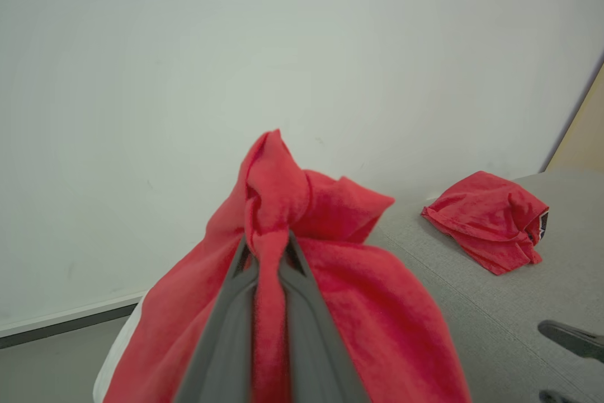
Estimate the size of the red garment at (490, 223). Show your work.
Physical size ≈ 13.3 cm
Endpoints: (467, 252), (521, 187)
Apparent size = √((521 − 467)² + (252 − 187)²) = 85 px
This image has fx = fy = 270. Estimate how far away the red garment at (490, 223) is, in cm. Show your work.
Distance = focal length × physical size ÷ apparent size = 270 × 13.3 ÷ 85 = 42.2 cm
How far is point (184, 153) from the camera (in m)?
0.579
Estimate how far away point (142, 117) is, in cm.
51.5
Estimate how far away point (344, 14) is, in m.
0.567
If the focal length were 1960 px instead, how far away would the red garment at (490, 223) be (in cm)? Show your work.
Distance = focal length × physical size ÷ apparent size = 1960 × 13.3 ÷ 85 = 306.7 cm
